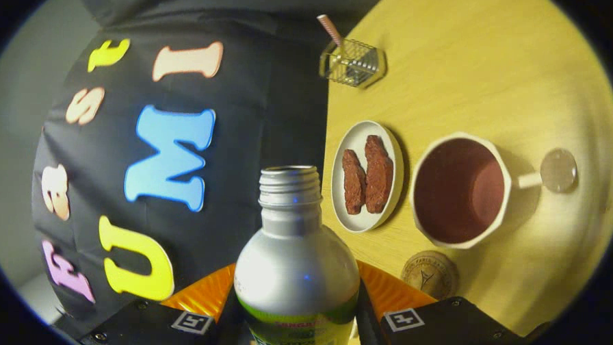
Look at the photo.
Is the camera more than 40 millimetres away from point (416,312)? Answer: yes
Point (217,211) from the silver aluminium bottle seen at (296,274), distance? Answer in a sentence. Answer: From point (217,211) to the silver aluminium bottle seen at (296,274) it is 576 millimetres.
What's the 3D distance point (217,234) to the round brown coaster seen at (429,274)? Answer in a sentence. Answer: Measured in 3D, the distance from point (217,234) to the round brown coaster seen at (429,274) is 556 millimetres.
I'd like the distance from the camera to the small white oval dish seen at (395,155). Answer in a sentence. Answer: The distance between the camera and the small white oval dish seen at (395,155) comes out to 315 millimetres.
What depth does the camera see the silver aluminium bottle seen at (296,274) at? Answer in a sentence. Answer: The silver aluminium bottle seen at (296,274) lies at roughly 85 millimetres from the camera.
Find the depth of the round brown coaster seen at (429,274). Answer in a sentence. Answer: The round brown coaster seen at (429,274) sits 215 millimetres from the camera.
